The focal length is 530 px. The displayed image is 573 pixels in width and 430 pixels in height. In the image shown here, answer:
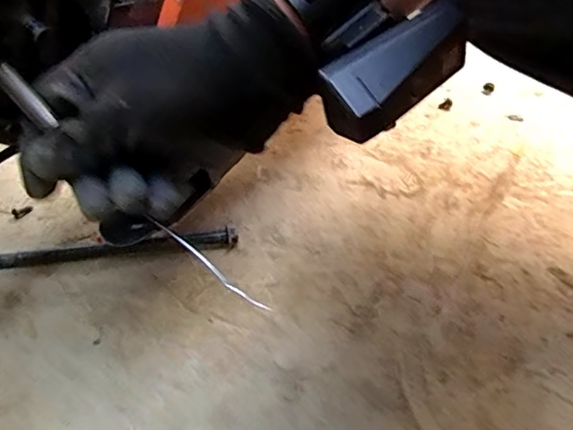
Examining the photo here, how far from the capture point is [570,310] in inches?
15.62

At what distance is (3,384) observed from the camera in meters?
0.305

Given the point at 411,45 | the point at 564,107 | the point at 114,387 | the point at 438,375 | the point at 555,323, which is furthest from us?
the point at 564,107

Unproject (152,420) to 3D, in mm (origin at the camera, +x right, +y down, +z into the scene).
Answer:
(-75, 115, 296)

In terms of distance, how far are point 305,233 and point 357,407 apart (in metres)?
0.159

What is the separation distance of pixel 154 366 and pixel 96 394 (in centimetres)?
3.6

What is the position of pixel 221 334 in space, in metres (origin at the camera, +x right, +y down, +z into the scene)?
(-0.043, 0.079, 0.349)

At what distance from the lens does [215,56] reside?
9.13 inches

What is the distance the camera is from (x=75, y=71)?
254mm

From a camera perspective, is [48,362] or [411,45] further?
[48,362]

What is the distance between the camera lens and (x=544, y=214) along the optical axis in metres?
0.492

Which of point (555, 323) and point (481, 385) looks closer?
point (481, 385)

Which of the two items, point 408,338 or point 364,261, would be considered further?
point 364,261

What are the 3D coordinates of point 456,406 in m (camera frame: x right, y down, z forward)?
(0.103, 0.116, 0.325)

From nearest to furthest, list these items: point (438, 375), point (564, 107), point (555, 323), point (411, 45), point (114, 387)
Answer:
point (411, 45) < point (114, 387) < point (438, 375) < point (555, 323) < point (564, 107)

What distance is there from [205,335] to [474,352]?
18.0 centimetres

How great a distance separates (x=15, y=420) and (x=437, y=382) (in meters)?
0.249

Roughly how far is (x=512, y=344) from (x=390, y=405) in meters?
0.108

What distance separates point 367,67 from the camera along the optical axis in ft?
0.739

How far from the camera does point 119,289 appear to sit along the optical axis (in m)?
0.370

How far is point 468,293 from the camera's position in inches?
15.86

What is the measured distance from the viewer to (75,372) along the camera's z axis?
31.5cm

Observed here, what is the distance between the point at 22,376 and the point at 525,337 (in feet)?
1.081
